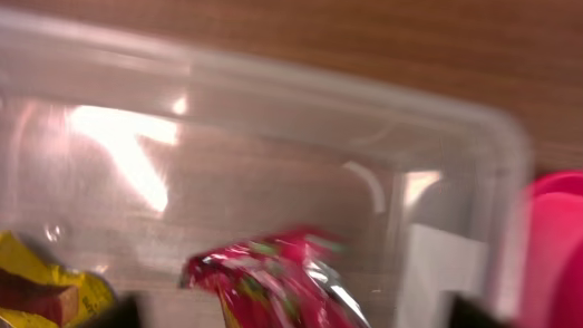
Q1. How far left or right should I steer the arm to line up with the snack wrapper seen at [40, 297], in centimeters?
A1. Left by 13 cm

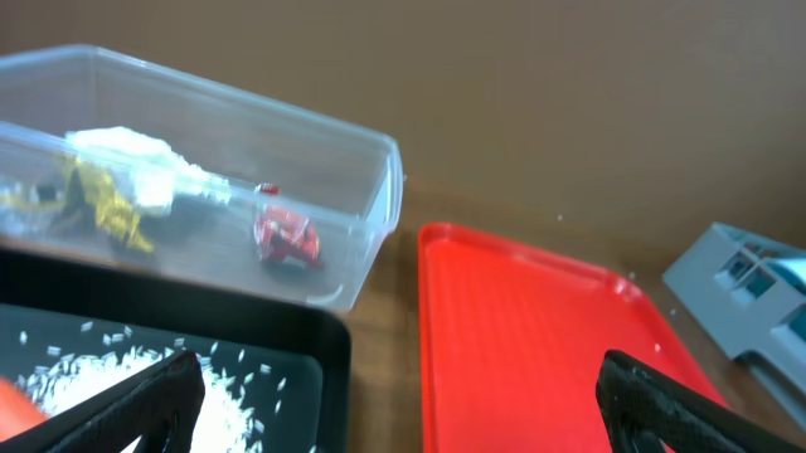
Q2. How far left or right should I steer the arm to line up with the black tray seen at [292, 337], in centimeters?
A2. Left by 8 cm

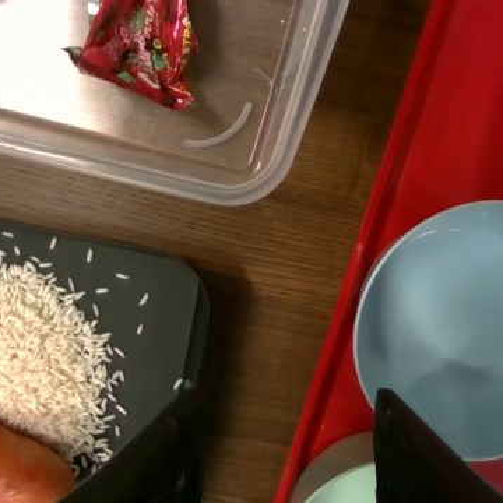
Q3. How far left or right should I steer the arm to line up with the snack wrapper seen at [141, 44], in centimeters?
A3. Left by 6 cm

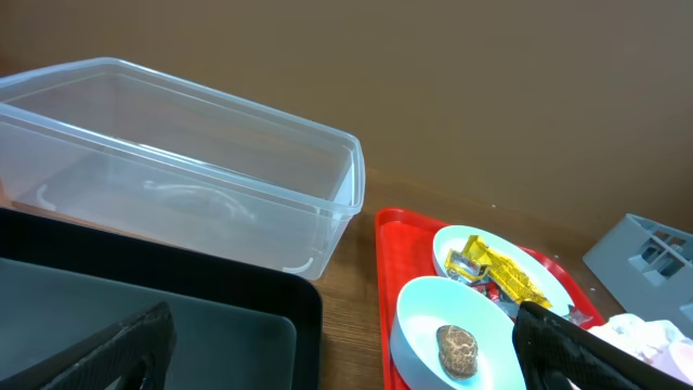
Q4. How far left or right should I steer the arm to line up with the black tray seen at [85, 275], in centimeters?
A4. Left by 20 cm

